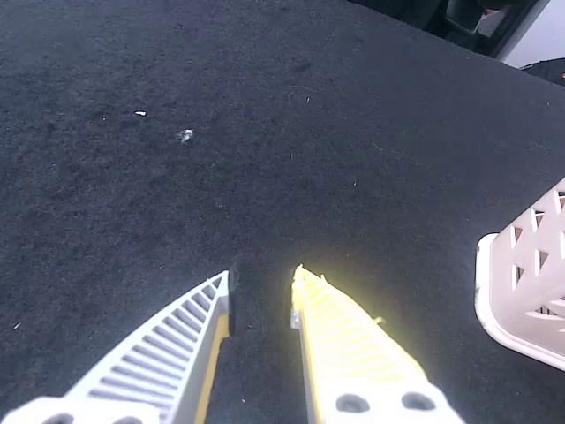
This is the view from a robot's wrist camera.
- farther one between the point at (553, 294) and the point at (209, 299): the point at (553, 294)
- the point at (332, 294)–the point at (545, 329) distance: 0.125 metres
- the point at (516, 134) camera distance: 0.300 metres
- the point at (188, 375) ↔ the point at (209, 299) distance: 0.031 metres
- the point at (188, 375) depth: 0.080 metres
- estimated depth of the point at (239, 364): 0.175 metres
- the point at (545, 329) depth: 0.182 metres
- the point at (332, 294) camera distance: 0.123 metres
